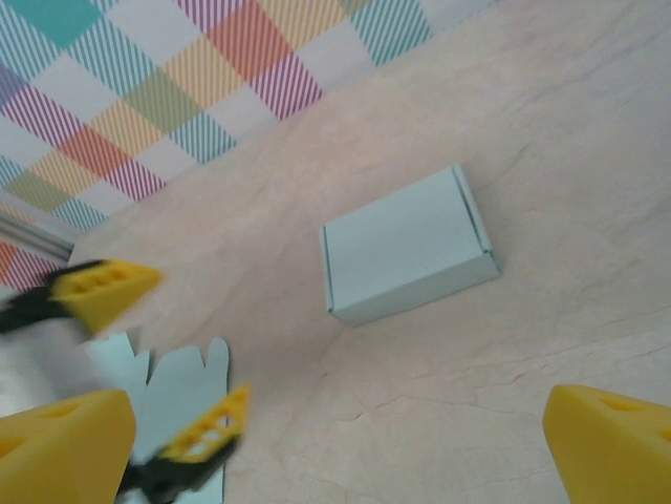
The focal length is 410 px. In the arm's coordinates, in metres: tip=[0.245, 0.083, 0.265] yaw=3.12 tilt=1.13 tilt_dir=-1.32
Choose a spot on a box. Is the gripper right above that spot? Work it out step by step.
Box: pixel (413, 247)
Where the gripper would land: (528, 488)
Error right in the picture ≈ -0.042 m
Error up in the picture ≈ 0.186 m
Picture right, in the arm's axes = (cos(yaw), sin(yaw)) = (cos(3.12), sin(3.12)) = (-1.000, 0.022)
Picture up, in the arm's axes = (-sin(yaw), cos(yaw)) = (-0.022, -1.000)
Move = error right × picture right + error up × picture up = -0.042 × (-1.000, 0.022) + 0.186 × (-0.022, -1.000) = (0.038, -0.187) m
Goal = tip + move = (0.245, 0.083) + (0.038, -0.187) = (0.283, -0.104) m
Length of the move = √(0.038² + (-0.187)²) = 0.191 m
Lined up (within 0.02 m)? 0.191 ≥ 0.02, so no
